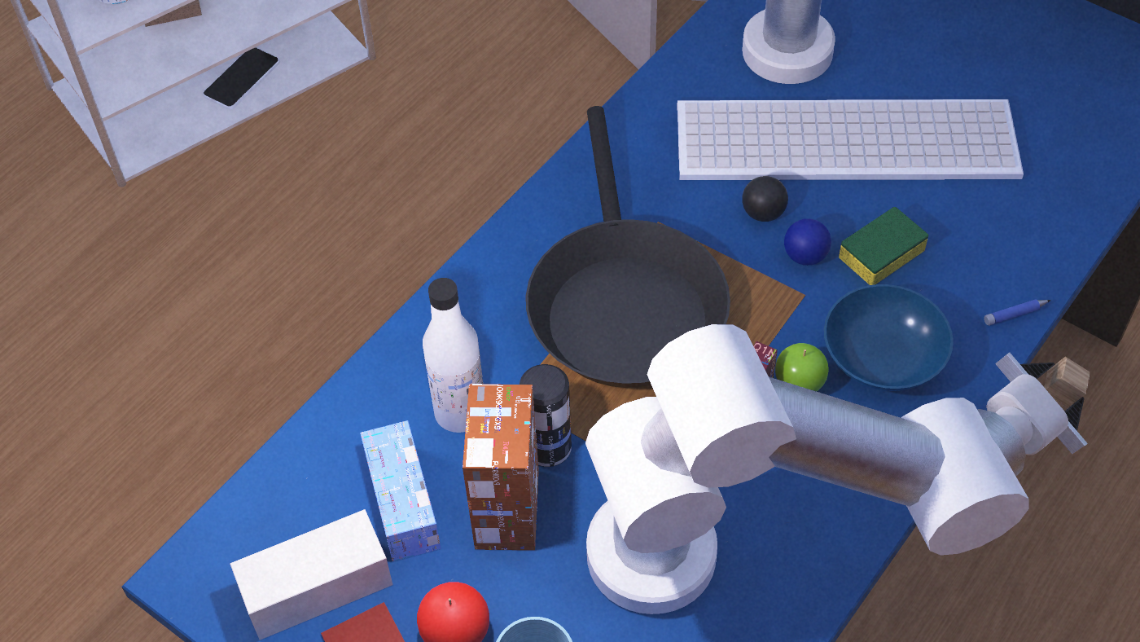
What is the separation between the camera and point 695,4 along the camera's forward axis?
123.62 inches

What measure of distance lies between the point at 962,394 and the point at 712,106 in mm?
520

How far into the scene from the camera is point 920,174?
199.4 centimetres

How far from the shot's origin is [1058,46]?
7.014ft

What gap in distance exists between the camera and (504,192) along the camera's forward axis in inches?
112.62

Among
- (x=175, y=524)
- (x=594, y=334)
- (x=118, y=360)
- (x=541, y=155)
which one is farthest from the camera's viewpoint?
(x=541, y=155)

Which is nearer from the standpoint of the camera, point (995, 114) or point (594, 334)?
point (594, 334)

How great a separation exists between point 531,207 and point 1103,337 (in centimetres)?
115.5

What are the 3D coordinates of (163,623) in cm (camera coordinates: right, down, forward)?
(-43.6, 32.4, 168.7)

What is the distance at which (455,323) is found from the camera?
65.21 inches

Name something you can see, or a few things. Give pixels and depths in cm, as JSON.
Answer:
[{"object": "ball", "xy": [807, 242], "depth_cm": 188.4}]

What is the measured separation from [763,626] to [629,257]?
1.665 feet

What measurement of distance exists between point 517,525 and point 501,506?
4.2 cm

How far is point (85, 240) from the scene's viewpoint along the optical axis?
9.237 feet

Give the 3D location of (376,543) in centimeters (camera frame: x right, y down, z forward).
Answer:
(-20.2, 23.2, 164.4)

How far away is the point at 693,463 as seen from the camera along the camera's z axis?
4.734 feet

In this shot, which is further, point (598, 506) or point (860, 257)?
point (860, 257)

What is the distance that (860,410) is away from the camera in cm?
150.5
